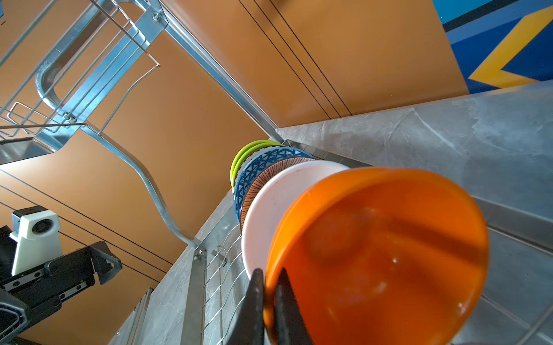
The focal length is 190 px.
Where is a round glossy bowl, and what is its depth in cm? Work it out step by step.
Position in the image: (290, 182)
Edge pixels: (242, 256), (318, 160)
Apparent size = √((318 - 242)² + (256 - 160)²) = 122 px
Real size ≈ 8.8 cm
Distance = focal length × real size / apparent size = 190 × 8.8 / 122 = 13.7 cm
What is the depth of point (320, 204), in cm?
7.6
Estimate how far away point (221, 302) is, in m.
0.34
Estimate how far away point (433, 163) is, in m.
0.21
